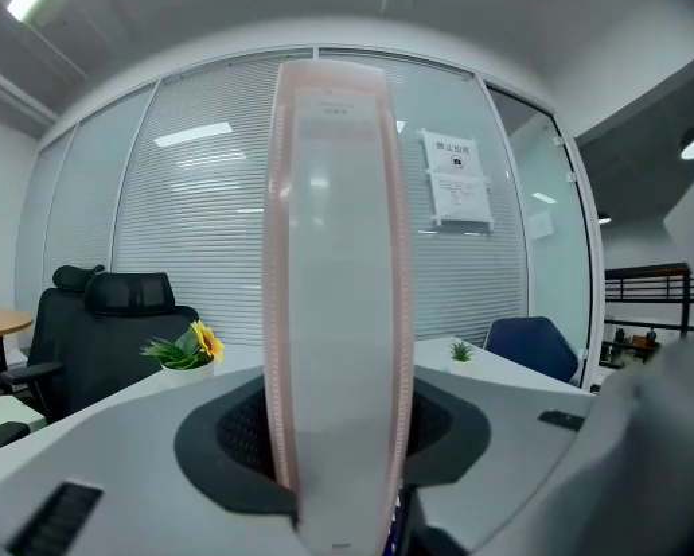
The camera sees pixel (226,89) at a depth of 73.0 centimetres.
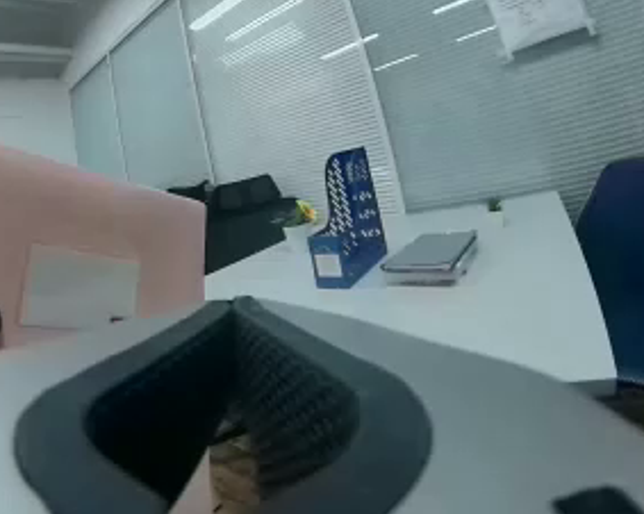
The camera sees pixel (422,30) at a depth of 114.6 centimetres.
